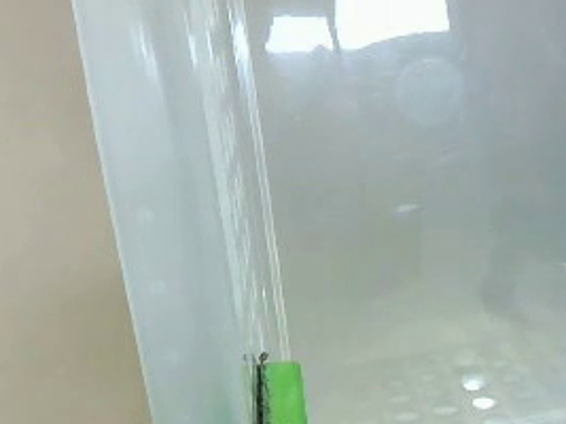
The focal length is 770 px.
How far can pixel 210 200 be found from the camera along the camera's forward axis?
0.10 metres

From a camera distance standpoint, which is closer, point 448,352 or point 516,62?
point 516,62

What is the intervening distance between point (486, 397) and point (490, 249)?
0.05 m

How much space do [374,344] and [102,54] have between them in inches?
6.17

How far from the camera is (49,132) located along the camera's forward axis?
217 millimetres

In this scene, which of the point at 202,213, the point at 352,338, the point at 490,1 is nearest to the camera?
the point at 202,213

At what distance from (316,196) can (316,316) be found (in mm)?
37

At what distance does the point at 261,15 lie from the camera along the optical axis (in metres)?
0.20

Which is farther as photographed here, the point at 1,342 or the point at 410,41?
the point at 1,342

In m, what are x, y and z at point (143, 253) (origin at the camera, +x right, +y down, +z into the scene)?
(-0.018, 0.005, 0.098)

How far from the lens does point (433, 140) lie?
0.676 ft

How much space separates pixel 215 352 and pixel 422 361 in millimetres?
139

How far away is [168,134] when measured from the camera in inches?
3.84

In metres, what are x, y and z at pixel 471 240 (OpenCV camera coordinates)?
(0.054, 0.008, 0.215)

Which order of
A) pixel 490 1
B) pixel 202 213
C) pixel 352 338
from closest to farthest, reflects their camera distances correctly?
1. pixel 202 213
2. pixel 490 1
3. pixel 352 338

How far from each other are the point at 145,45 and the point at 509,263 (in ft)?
0.51

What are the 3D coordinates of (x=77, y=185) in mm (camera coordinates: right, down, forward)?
(-60, -8, 221)

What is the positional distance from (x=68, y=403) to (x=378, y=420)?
0.10 m

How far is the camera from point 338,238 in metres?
0.21

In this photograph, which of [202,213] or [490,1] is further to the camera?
[490,1]

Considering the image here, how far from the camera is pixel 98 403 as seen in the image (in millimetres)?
241

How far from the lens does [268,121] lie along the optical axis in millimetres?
205

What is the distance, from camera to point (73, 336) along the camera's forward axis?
0.771ft
